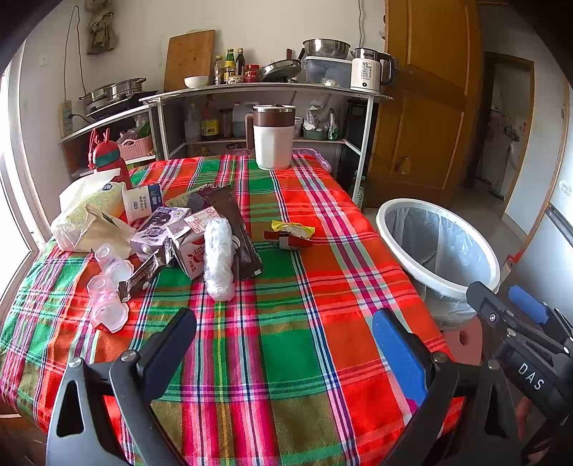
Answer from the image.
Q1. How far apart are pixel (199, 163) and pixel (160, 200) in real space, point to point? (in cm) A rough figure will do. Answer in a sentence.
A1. Measured point to point, pixel (199, 163) and pixel (160, 200) are 21 centimetres apart.

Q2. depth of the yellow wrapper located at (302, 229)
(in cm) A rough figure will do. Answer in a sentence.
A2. The yellow wrapper located at (302, 229) sits 23 centimetres from the camera.

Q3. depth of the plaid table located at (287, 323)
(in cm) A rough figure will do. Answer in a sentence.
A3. The estimated depth of the plaid table located at (287, 323) from the camera is 18 centimetres.

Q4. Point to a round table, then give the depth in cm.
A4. This image doesn't seem to have a round table in it.

